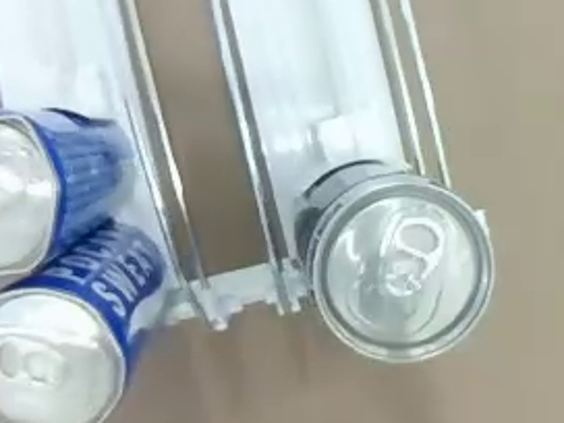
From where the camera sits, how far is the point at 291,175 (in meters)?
0.35

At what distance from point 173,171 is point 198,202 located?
0.062ft

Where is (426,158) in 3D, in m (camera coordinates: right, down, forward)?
(0.069, -0.026, 0.357)

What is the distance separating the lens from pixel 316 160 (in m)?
0.35

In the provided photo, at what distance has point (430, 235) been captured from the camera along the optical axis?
213 mm

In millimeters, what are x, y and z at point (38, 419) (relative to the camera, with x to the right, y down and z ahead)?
(-78, 64, 222)

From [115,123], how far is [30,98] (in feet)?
0.15

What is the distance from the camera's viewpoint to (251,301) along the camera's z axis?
35.9 centimetres

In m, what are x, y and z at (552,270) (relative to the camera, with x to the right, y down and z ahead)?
(0.139, 0.030, 0.366)

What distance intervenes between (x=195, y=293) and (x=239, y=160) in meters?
0.07

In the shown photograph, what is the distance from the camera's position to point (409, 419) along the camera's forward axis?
373mm

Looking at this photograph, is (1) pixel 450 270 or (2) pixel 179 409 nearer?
(1) pixel 450 270

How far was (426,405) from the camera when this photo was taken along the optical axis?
37.2 centimetres

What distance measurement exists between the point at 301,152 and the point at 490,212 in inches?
3.91

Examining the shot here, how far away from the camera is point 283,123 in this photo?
0.35m

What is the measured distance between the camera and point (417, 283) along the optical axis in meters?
0.21

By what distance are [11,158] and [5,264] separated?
0.03 m

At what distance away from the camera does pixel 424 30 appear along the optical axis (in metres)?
0.35

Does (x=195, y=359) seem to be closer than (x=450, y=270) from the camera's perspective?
No

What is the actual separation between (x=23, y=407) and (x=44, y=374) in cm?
1.4
